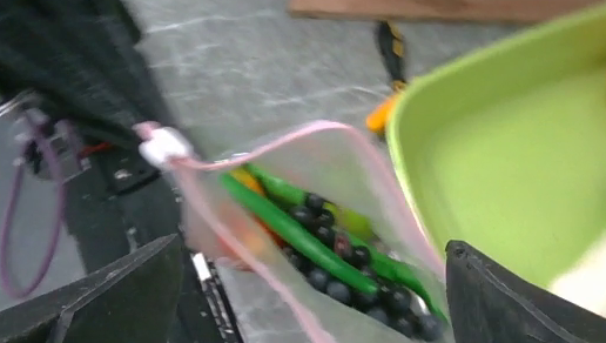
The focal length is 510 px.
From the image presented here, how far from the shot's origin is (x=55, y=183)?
587 millimetres

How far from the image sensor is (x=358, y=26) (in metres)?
0.604

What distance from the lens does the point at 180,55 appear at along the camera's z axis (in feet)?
2.093

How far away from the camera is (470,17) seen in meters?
0.567

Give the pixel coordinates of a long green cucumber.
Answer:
[293,230]

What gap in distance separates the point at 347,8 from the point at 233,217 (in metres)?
0.441

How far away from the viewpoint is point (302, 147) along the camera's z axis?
210mm

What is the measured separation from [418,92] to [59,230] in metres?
0.405

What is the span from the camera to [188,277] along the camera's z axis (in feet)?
1.681

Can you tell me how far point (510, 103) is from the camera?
1.694 ft

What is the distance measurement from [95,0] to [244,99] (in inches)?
15.41

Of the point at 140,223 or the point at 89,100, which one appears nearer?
the point at 89,100

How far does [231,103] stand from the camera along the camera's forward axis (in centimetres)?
59.3

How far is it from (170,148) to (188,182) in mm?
15

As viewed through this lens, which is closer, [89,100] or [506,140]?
[89,100]

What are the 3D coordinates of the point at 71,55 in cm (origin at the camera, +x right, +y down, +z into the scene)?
(-8.9, -4.4, 20.1)

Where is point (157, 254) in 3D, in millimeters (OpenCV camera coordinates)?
(-37, 21, 132)
